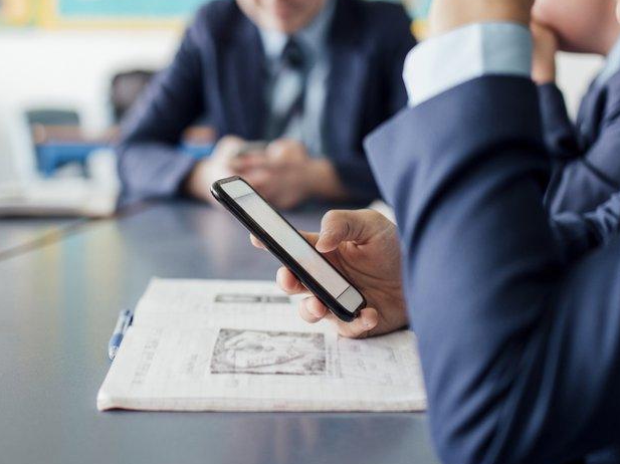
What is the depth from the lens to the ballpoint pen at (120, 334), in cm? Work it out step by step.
Opposite edges: (131, 310), (107, 356)
Real size across the line of sight ≈ 4.9 cm
Size in the image = √((131 − 107)² + (356 − 310)²) = 52 px
Focal length ≈ 870 px
Depth = focal length × real size / size in the image = 870 × 4.9 / 52 = 82.0 cm
